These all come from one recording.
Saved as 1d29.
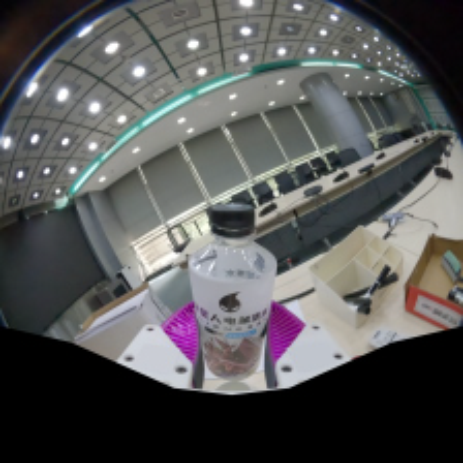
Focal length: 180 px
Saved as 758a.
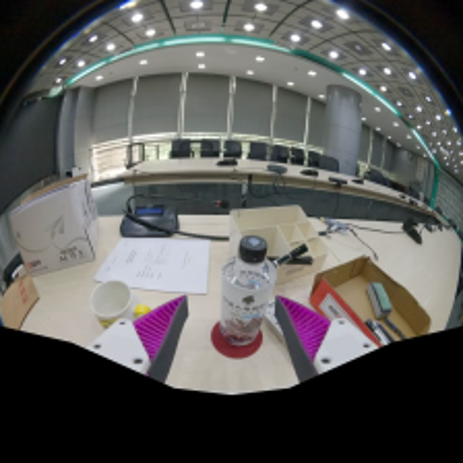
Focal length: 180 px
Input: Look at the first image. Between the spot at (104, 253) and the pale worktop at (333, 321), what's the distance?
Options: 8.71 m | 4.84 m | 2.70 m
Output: 4.84 m
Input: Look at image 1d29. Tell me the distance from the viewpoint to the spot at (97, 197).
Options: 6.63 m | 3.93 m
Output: 3.93 m
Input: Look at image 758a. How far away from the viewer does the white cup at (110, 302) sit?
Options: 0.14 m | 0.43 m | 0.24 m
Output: 0.24 m
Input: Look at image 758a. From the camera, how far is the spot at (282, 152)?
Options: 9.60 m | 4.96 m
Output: 4.96 m
